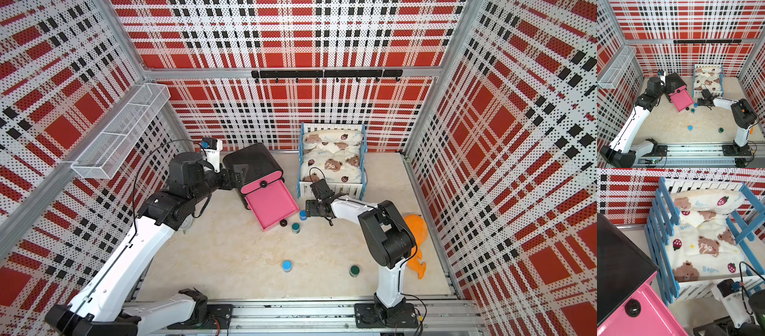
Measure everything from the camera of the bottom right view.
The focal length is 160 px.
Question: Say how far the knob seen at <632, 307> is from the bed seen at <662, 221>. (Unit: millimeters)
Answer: I get 270 millimeters.

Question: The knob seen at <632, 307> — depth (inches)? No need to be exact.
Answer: Estimated at 11 inches.

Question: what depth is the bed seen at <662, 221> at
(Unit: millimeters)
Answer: The camera is 480 millimeters from the bed seen at <662, 221>.

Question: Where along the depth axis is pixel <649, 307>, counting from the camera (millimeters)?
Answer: The depth is 396 millimeters.

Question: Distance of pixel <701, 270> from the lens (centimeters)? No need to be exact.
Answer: That's 50 centimeters.

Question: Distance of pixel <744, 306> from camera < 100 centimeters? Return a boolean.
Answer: true

